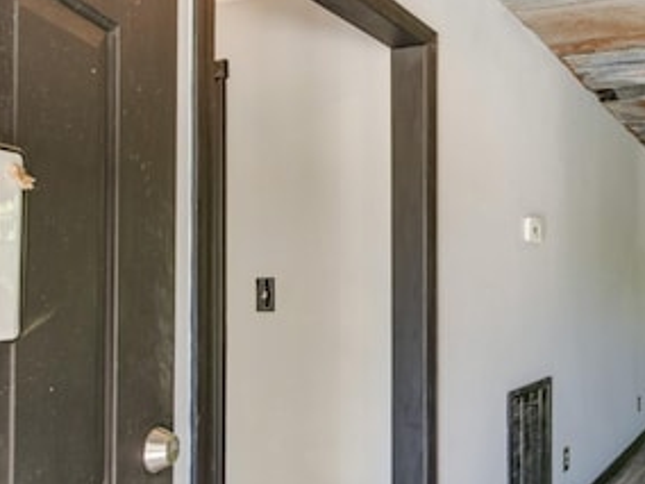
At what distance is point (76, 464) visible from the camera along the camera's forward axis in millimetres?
863

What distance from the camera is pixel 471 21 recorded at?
2653 millimetres

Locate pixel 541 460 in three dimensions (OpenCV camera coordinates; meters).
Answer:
(0.96, 0.96, 3.16)

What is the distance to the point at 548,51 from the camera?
132 inches

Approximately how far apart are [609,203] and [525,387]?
6.21ft

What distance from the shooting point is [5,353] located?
30.7 inches

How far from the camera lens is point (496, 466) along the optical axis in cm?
276

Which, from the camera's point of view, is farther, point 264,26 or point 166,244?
point 264,26

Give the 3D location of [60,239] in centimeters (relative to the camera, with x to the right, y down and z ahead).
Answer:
(-27, 0, 86)

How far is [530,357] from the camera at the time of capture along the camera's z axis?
3.09 meters

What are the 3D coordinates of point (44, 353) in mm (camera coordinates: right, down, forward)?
(-273, 114, 828)

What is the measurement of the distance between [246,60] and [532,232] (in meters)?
1.33

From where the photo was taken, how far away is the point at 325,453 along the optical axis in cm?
255

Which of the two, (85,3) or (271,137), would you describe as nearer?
(85,3)

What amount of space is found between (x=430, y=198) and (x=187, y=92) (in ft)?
3.50

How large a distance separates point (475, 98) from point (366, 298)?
84cm

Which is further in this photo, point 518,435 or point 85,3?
point 518,435

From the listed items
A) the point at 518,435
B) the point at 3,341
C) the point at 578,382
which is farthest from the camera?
the point at 578,382

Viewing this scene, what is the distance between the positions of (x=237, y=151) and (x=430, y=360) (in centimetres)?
104

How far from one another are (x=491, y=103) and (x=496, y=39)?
254 millimetres

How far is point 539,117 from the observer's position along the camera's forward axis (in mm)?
3286

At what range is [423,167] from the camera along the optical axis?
7.58ft

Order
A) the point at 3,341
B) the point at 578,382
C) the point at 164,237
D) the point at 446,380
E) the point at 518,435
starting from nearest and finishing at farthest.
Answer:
1. the point at 3,341
2. the point at 164,237
3. the point at 446,380
4. the point at 518,435
5. the point at 578,382
